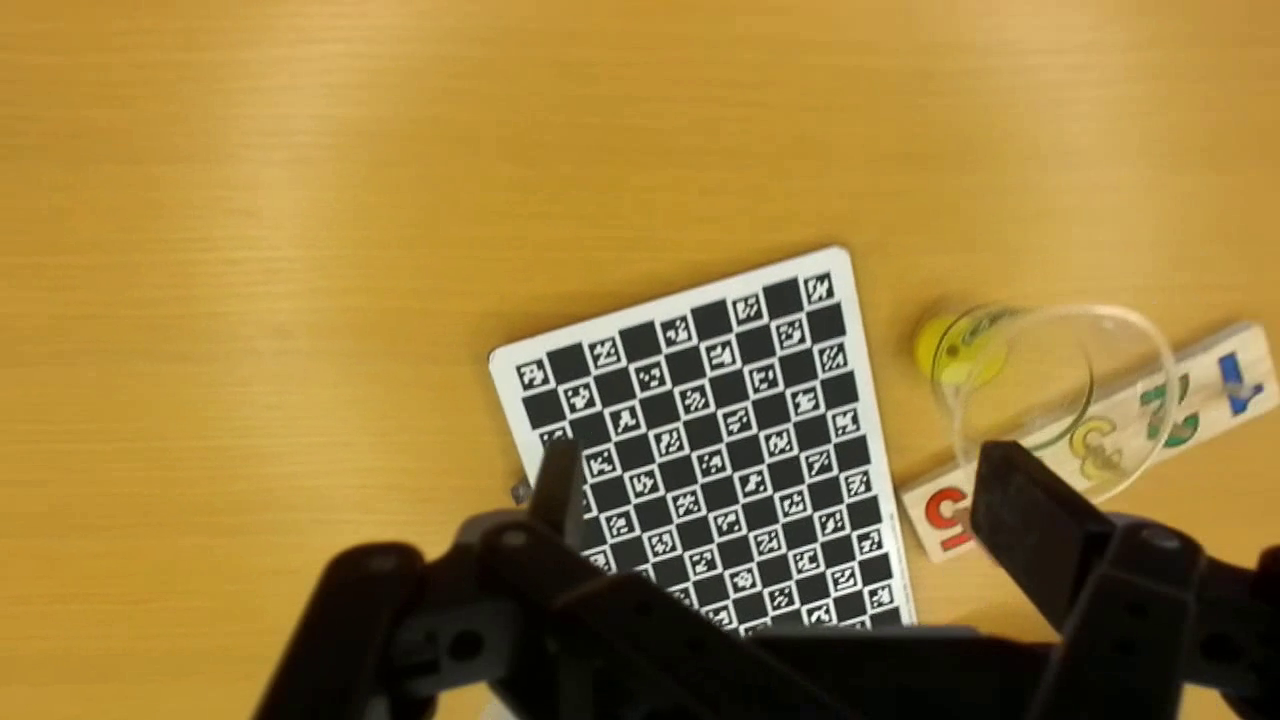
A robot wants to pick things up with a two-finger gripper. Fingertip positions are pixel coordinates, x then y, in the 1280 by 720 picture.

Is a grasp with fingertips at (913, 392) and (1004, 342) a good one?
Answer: No

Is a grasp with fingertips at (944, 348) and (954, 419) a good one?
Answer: No

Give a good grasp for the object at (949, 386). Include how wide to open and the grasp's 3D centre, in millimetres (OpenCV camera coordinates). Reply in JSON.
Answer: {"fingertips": [[912, 377], [986, 391]], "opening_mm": 40, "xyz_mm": [158, 10, 378]}

